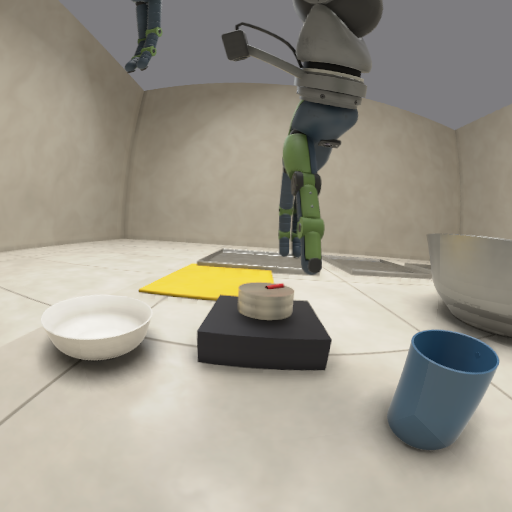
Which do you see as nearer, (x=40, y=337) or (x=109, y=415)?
(x=109, y=415)

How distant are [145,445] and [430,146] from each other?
4.729m

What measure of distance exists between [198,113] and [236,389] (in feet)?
12.365

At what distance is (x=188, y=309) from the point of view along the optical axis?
1.654 feet

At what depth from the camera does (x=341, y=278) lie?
100.1 centimetres

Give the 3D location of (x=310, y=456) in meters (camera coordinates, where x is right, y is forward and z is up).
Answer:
(0.047, 0.148, -0.175)

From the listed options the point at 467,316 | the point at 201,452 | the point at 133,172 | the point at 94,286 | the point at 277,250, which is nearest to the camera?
the point at 201,452

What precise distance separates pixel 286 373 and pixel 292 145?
274 millimetres

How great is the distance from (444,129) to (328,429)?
509.3 centimetres

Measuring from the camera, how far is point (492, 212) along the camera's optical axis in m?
2.295

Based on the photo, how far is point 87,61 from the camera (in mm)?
1564

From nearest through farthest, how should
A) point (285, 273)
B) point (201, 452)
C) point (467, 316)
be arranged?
1. point (201, 452)
2. point (467, 316)
3. point (285, 273)

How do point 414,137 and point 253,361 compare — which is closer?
point 253,361

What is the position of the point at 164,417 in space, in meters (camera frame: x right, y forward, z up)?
(-0.091, 0.183, -0.161)

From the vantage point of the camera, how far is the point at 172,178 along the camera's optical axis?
319.6 cm

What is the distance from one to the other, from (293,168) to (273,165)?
3.197 metres

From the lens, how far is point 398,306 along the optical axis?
1.954ft

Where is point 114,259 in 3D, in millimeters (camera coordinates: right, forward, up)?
(-963, 1397, -24)

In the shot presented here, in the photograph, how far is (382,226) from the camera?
10.452 feet

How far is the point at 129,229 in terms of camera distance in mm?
3298

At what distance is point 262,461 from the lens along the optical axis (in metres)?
0.144

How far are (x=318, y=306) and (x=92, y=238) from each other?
3.024 metres

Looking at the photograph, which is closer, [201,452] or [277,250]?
[201,452]
